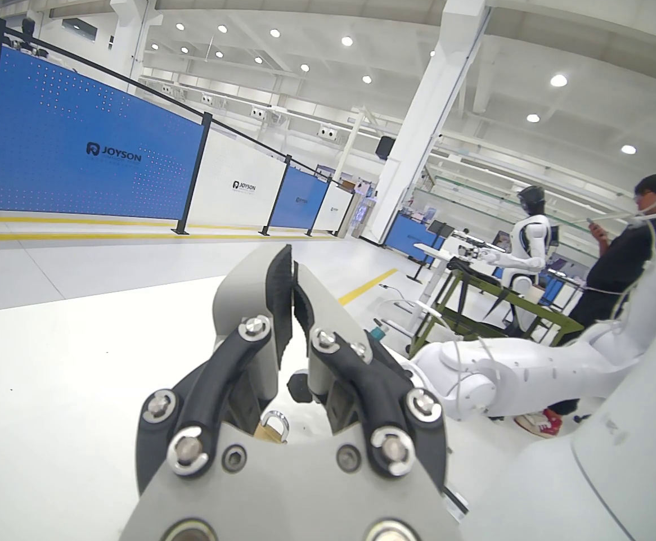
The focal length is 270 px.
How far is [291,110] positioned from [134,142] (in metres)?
6.728

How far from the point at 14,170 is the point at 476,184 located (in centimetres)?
886.0

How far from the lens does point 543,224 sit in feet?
7.221

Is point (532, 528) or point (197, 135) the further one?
point (197, 135)

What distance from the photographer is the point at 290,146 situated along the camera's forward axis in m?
7.906

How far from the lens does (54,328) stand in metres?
0.350

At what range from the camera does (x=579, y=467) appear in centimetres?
32.2

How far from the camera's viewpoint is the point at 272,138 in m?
7.828

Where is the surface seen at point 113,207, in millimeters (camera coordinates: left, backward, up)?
(1797, -2049, 530)

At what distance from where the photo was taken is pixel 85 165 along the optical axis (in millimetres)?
1745

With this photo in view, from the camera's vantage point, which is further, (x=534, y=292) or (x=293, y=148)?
(x=293, y=148)

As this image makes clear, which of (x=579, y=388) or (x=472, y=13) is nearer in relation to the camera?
(x=579, y=388)

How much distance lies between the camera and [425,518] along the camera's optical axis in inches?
2.48

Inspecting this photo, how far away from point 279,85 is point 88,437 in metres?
9.315

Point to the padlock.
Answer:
(274, 425)

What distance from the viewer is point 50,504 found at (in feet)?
0.612

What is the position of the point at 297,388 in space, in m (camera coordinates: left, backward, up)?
(0.048, -0.414, -0.184)

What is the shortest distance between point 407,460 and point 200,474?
0.181 ft
